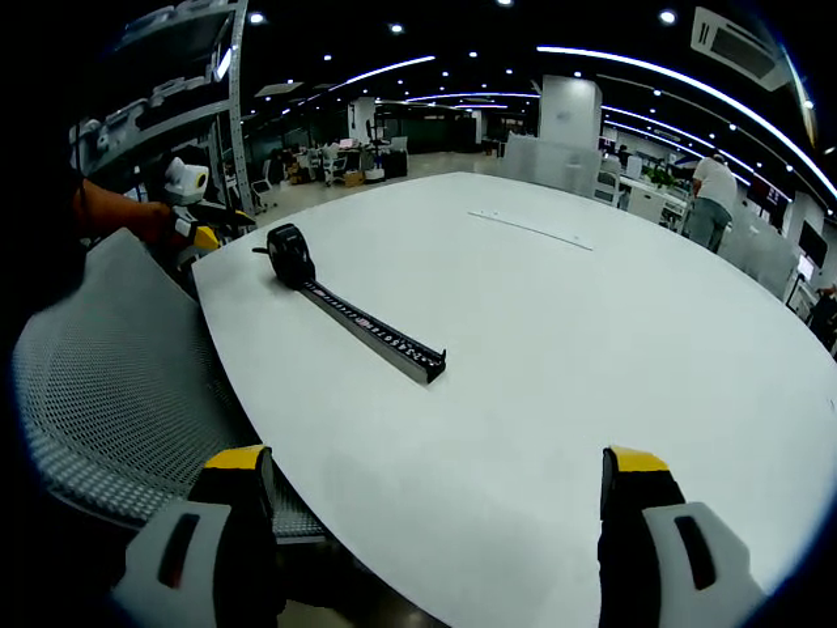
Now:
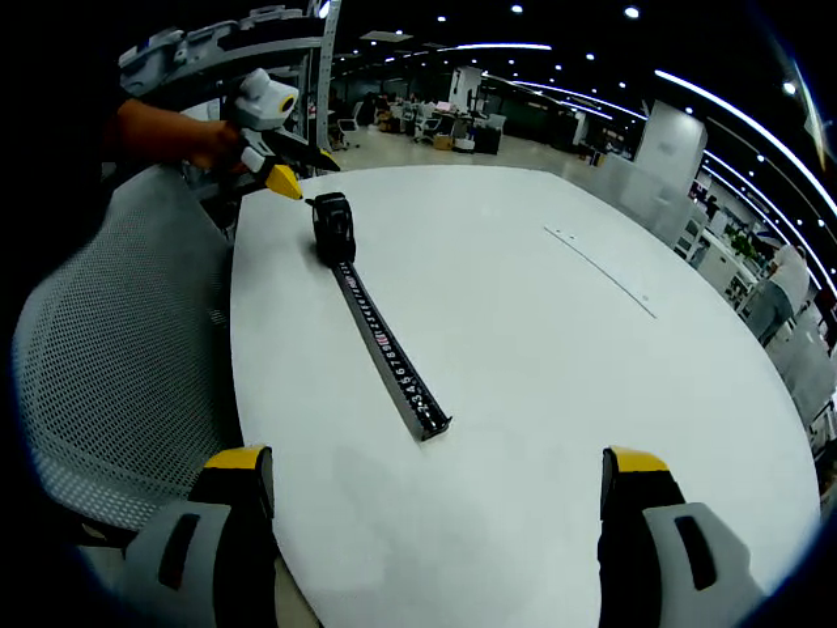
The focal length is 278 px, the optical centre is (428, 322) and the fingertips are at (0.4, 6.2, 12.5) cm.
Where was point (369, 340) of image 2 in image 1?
[350, 326]
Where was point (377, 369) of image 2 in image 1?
[365, 345]
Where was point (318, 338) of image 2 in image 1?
[304, 339]
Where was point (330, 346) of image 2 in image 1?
[317, 341]
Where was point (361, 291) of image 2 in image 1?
[331, 296]
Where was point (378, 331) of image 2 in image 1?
[357, 318]
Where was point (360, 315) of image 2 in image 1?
[336, 312]
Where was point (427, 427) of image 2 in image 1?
[428, 368]
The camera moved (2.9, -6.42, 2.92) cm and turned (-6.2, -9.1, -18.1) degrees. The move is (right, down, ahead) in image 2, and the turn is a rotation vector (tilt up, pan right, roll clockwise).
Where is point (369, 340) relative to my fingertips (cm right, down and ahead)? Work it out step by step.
Match in image 1: (350, 326)
Lens distortion: small
Without the rotation = (350, 326) rotated by (6.2, 9.1, 18.1) degrees = (402, 279)
Parallax in y = 279 − 340 = -61 px
Pixels from centre = 279 − 322 = -43 px
Depth = (focal length × move down − pixels from centre × move ahead) / parallax = (278 × (-6.42) − (-43) × 2.92) / (-61) = (-1784.76 − (-125.56)) / (-61) = -1659.2 / (-61) = 27.2 cm
Right of the camera ≈ -5.8 cm
Down from the camera ≈ 1.9 cm
From the fingertips = (right, down, depth) − fingertips = (-5.8, 1.9, 27.2) − (0.4, 6.2, 12.5) = (-6.2, -4.3, 14.7) cm
Between the fingers? no
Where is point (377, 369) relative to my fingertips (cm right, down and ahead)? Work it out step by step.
Match in image 1: (365, 345)
Lens distortion: small
Without the rotation = (365, 345) rotated by (6.2, 9.1, 18.1) degrees = (410, 302)
Parallax in y = 302 − 369 = -67 px
Pixels from centre = 302 − 322 = -20 px
Depth = (focal length × move down − pixels from centre × move ahead) / parallax = (278 × (-6.42) − (-20) × 2.92) / (-67) = (-1784.76 − (-58.4)) / (-67) = -1726.36 / (-67) = 25.8 cm
Right of the camera ≈ -4.8 cm
Down from the camera ≈ 4.5 cm
From the fingertips = (right, down, depth) − fingertips = (-4.8, 4.5, 25.8) − (0.4, 6.2, 12.5) = (-5.2, -1.7, 13.3) cm
Between the fingers? no
